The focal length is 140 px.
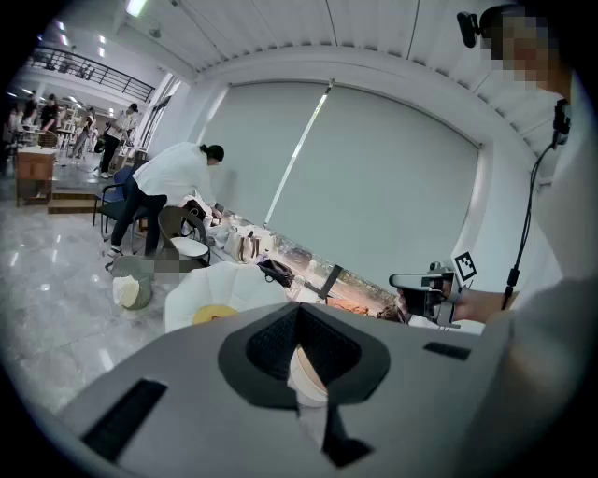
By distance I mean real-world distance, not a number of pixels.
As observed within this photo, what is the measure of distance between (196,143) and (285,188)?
193.8cm

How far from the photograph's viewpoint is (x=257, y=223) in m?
1.459

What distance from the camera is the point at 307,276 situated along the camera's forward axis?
1.564 meters

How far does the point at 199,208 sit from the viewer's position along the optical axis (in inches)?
59.58

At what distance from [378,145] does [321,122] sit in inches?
23.61

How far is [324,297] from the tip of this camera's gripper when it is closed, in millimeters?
1355

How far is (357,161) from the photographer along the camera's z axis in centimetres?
111.3

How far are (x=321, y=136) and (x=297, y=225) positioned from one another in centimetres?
90.4

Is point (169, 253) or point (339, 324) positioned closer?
point (339, 324)

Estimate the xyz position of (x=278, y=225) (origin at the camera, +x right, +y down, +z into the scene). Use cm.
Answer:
(-20.2, -10.7, 138.0)

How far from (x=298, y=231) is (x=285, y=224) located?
5.83 inches

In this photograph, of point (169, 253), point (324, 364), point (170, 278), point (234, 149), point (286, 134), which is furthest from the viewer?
point (234, 149)

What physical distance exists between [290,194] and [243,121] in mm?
1278

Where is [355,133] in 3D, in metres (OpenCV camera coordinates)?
(0.524, -0.956, 1.095)

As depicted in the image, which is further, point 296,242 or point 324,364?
point 296,242

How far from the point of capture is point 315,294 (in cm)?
136.2

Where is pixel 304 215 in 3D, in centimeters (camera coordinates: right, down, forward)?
(4.5, -19.6, 129.1)

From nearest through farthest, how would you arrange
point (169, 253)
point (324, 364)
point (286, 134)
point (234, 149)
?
1. point (324, 364)
2. point (169, 253)
3. point (286, 134)
4. point (234, 149)

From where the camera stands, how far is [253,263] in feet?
4.135

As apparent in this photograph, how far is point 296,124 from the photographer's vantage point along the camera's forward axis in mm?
1260

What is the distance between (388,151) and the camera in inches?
40.24

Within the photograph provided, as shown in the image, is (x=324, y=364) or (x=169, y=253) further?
(x=169, y=253)

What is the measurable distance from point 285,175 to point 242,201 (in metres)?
0.573

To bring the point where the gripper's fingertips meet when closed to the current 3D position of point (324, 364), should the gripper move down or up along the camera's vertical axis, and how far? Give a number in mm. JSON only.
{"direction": "down", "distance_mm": 33}

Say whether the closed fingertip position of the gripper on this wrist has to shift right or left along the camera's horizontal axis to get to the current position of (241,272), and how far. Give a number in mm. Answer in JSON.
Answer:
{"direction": "left", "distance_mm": 471}

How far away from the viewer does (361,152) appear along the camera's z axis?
1.097m

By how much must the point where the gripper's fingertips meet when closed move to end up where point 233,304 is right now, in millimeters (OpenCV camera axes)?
(-532, 492, 883)
